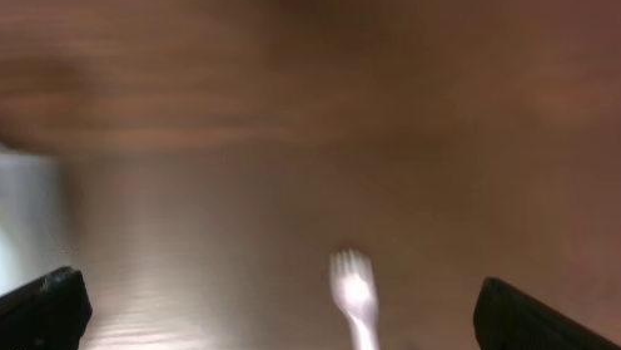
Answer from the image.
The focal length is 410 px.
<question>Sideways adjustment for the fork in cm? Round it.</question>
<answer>6 cm right.</answer>
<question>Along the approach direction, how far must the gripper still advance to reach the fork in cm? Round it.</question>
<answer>19 cm.</answer>
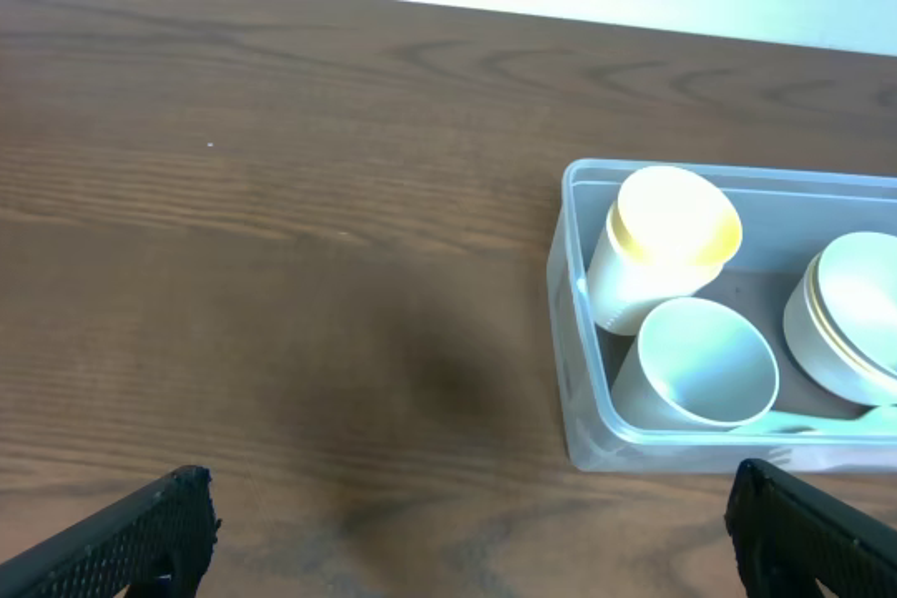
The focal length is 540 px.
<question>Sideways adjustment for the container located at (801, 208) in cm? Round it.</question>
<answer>24 cm right.</answer>
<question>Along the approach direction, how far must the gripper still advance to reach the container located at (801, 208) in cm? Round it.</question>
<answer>30 cm.</answer>
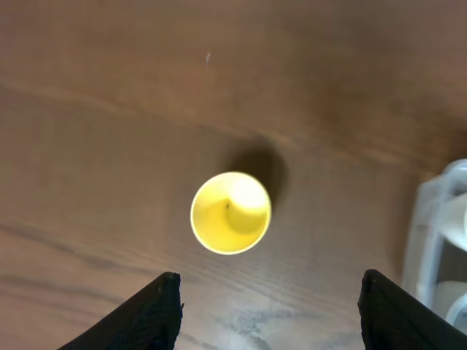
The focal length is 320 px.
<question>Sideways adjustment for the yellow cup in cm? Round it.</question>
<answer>4 cm left.</answer>
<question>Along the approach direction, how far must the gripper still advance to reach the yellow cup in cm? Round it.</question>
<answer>25 cm.</answer>
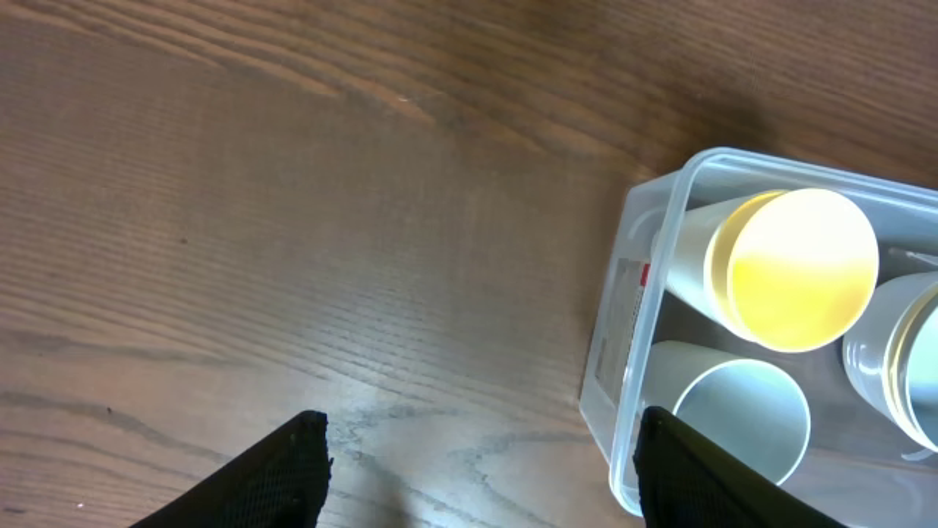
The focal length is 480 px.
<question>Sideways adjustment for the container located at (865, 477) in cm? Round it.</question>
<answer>29 cm right.</answer>
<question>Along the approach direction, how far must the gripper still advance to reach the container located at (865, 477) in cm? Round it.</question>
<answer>18 cm.</answer>
